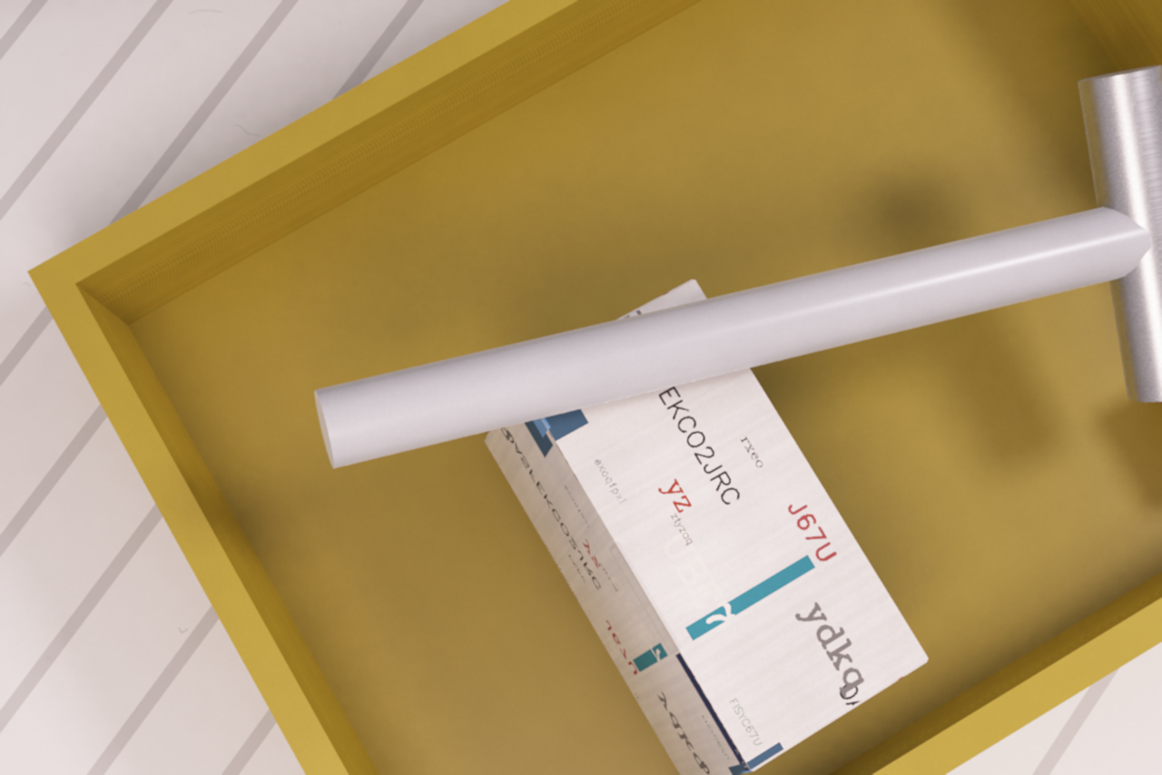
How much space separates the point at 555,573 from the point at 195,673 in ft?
0.450

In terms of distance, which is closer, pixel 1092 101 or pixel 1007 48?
pixel 1092 101

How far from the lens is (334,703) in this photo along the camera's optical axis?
0.657 meters

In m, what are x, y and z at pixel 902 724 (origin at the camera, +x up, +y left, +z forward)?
(-0.123, -0.117, 0.667)

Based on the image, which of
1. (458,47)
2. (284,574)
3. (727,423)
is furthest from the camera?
(284,574)

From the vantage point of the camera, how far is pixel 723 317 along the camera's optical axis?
0.577 meters

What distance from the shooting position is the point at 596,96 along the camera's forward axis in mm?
707

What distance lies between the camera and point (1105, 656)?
60.0 centimetres

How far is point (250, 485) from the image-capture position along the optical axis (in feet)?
2.242

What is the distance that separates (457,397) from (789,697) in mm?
140

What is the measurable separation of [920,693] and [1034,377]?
0.413 feet

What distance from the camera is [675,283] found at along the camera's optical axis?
0.695 m

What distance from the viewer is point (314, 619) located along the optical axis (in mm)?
675

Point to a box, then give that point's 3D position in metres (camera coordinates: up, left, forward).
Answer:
(709,564), at (-0.056, -0.041, 0.580)

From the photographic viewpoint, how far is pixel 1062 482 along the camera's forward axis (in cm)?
68.2

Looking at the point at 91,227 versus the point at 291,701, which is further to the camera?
the point at 91,227

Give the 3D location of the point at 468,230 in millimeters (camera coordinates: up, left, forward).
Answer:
(60, 43, 699)

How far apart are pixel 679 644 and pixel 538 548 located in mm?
119
